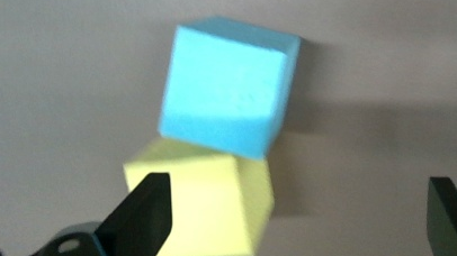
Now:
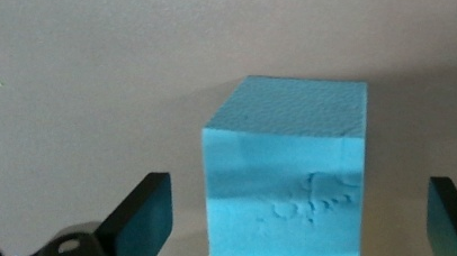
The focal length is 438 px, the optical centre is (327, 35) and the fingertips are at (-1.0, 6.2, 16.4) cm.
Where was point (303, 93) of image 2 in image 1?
[254, 32]
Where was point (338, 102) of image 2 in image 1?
[276, 39]
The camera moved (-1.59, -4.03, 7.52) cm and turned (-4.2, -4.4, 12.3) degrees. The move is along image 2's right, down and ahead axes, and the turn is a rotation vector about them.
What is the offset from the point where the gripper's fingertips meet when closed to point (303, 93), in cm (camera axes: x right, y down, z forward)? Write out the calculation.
Match in image 1: (254, 32)
Lens distortion: small
Without the rotation = (254, 32) rotated by (4.2, 4.4, -12.3) degrees = (285, 12)
Parallax in y = 12 - 93 = -81 px
Pixels from centre = 12 - 35 = -23 px
Depth = (focal length * move down - pixels from centre * move ahead) / parallax = (438 * (-4.03) - (-23) * 7.52) / (-81) = (-1765.14 - (-172.96)) / (-81) = -1592.18 / (-81) = 19.7 cm
Right of the camera = (x - centre x) * depth / focal length = (303 - 327) * 19.7 / 438 = -1.1 cm
Down from the camera = (y - centre y) * depth / focal length = (93 - 35) * 19.7 / 438 = 2.6 cm
Offset = (right, down, depth) - fingertips = (-1.1, 2.6, 19.7) - (-1.0, 6.2, 16.4) = (-0.1, -3.6, 3.3) cm
Between the fingers? no
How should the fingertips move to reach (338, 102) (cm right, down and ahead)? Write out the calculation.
Match in image 1: (276, 39)
Lens distortion: small
Without the rotation = (276, 39) rotated by (4.2, 4.4, -12.3) degrees = (308, 14)
Parallax in y = 14 - 102 = -88 px
Pixels from centre = 14 - 35 = -21 px
Depth = (focal length * move down - pixels from centre * move ahead) / parallax = (438 * (-4.03) - (-21) * 7.52) / (-88) = (-1765.14 - (-157.92)) / (-88) = -1607.22 / (-88) = 18.3 cm
Right of the camera = (x - centre x) * depth / focal length = (338 - 327) * 18.3 / 438 = 0.5 cm
Down from the camera = (y - centre y) * depth / focal length = (102 - 35) * 18.3 / 438 = 2.8 cm
Offset = (right, down, depth) - fingertips = (0.5, 2.8, 18.3) - (-1.0, 6.2, 16.4) = (1.5, -3.4, 1.9) cm
Between the fingers? no
